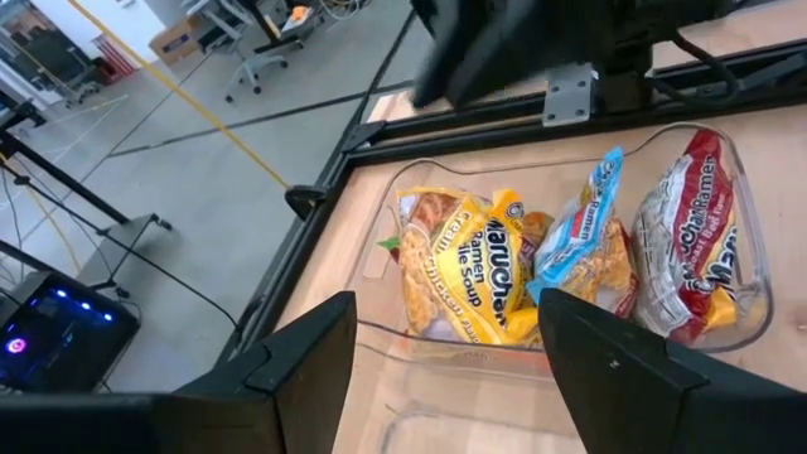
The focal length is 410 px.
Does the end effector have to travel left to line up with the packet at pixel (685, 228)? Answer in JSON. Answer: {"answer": false}
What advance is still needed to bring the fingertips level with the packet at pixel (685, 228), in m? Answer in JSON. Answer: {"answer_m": 0.14}
